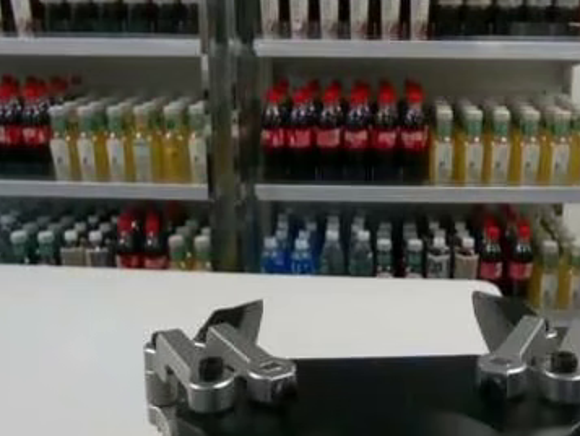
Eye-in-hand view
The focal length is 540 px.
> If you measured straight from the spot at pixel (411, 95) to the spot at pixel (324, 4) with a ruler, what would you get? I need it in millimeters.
307 mm
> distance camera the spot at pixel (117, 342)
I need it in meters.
0.552 m
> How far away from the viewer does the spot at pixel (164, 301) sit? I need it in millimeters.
629 mm
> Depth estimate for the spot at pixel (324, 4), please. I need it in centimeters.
128.4 cm
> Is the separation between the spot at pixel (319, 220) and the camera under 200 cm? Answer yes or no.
yes
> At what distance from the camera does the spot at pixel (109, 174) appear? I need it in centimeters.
146.7 cm
